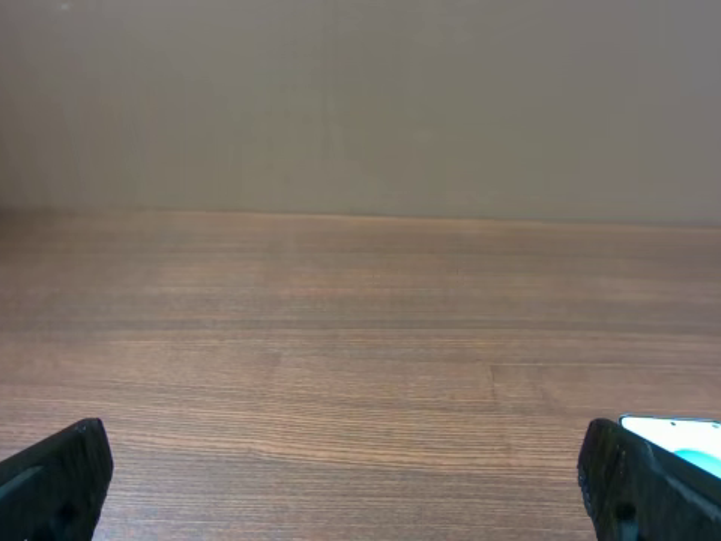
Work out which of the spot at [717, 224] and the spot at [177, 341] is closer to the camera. the spot at [177, 341]
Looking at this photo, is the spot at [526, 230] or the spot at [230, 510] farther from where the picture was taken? the spot at [526, 230]
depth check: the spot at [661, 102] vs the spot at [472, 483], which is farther the spot at [661, 102]
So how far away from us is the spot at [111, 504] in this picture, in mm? around 272 mm
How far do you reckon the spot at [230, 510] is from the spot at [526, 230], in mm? around 463 mm
